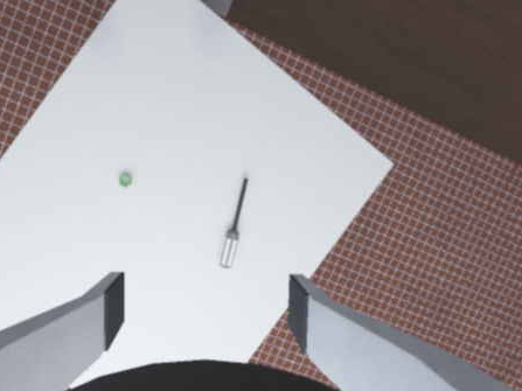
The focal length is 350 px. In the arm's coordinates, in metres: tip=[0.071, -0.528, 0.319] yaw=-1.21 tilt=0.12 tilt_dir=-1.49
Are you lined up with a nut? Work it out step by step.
Nut: at (130, 179)
Spot straight below the gripper: (182, 210)
Error right in the image ≈ -0.056 m
Error up in the image ≈ 0.035 m
Image right, in the arm's axes = (cos(yaw), sin(yaw)) = (cos(-1.21), sin(-1.21)) = (0.353, -0.936)
Image up, in the arm's axes = (-sin(yaw), cos(yaw)) = (0.936, 0.353)
Move = error right × image right + error up × image up = -0.056 × (0.353, -0.936) + 0.035 × (0.936, 0.353) = (0.013, 0.065) m
Target = tip + move = (0.071, -0.528) + (0.013, 0.065) = (0.084, -0.463) m
Distance to move = √(0.013² + 0.065²) = 0.066 m
Lined up (within 0.02 m)? 0.066 ≥ 0.02, so no
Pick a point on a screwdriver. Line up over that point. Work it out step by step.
Screwdriver: at (232, 235)
Spot straight below the gripper: (182, 210)
Error right in the image ≈ 0.055 m
Error up in the image ≈ -0.025 m
Image right, in the arm's axes = (cos(yaw), sin(yaw)) = (cos(-1.21), sin(-1.21)) = (0.353, -0.936)
Image up, in the arm's axes = (-sin(yaw), cos(yaw)) = (0.936, 0.353)
Move = error right × image right + error up × image up = 0.055 × (0.353, -0.936) + (-0.025) × (0.936, 0.353) = (-0.004, -0.060) m
Target = tip + move = (0.071, -0.528) + (-0.004, -0.060) = (0.067, -0.588) m
Distance to move = √((-0.004)² + (-0.060)²) = 0.060 m
Lined up already (within 0.02 m)? 0.060 ≥ 0.02, so no
